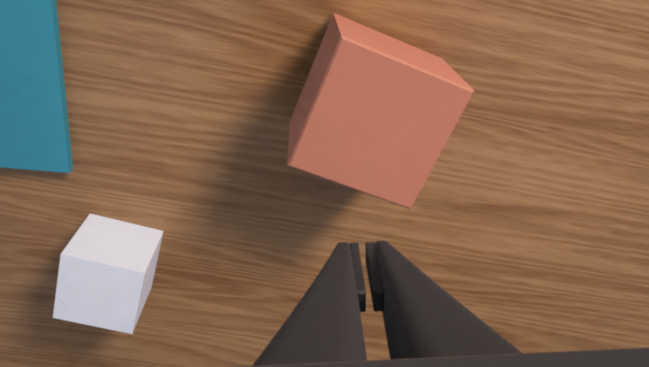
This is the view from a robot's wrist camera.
[request] What distance is the cube @ 374,112 from the camera at?
A: 3.8 cm
B: 15.7 cm
C: 1.9 cm
D: 7.7 cm
[reply] B
[request] how much further is the surface at 467,253 than the surface at 190,66 from the cam
A: 1.9 cm
B: 16.3 cm
C: 3.9 cm
D: 7.9 cm
[reply] C
[request] Who's closer to the camera, the surface at 498,189 or the surface at 196,24?
A: the surface at 196,24
B: the surface at 498,189
[reply] A
[request] distance camera the surface at 15,322
A: 23.6 cm
B: 174.9 cm
C: 89.7 cm
D: 46.0 cm
[reply] A
[request] I need the actual distance from the cube @ 374,112 to the surface at 15,322, not the on-screen one.
A: 36.3 cm
B: 18.7 cm
[reply] B
[request] How far do you reckon the surface at 145,122 is from the surface at 467,253?
A: 5.8 cm
B: 9.0 cm
C: 14.0 cm
D: 3.7 cm
[reply] C
[request] What distance is the surface at 145,122 from the camera at?
A: 19.9 cm
B: 10.8 cm
C: 5.8 cm
[reply] A
[request] depth of the surface at 170,242
A: 22.1 cm
B: 11.3 cm
[reply] A
